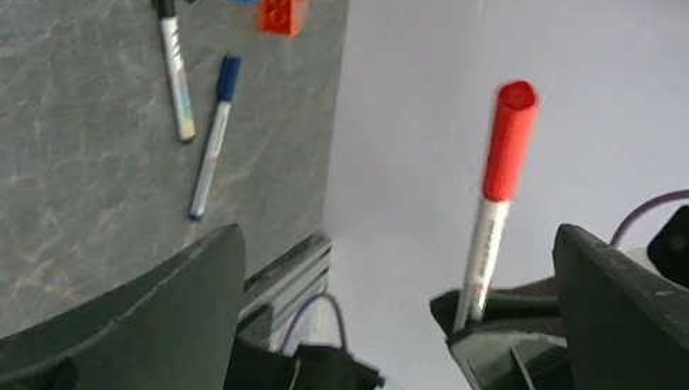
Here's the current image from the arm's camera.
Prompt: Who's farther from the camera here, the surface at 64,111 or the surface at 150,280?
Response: The surface at 64,111.

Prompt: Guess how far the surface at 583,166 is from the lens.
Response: 0.753m.

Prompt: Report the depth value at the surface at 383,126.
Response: 0.819m.

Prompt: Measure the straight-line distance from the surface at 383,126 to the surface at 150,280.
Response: 0.724m.

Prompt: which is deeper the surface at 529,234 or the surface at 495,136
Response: The surface at 529,234.

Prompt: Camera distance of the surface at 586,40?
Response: 0.715m.

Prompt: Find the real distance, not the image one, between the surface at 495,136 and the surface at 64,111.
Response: 0.271m.

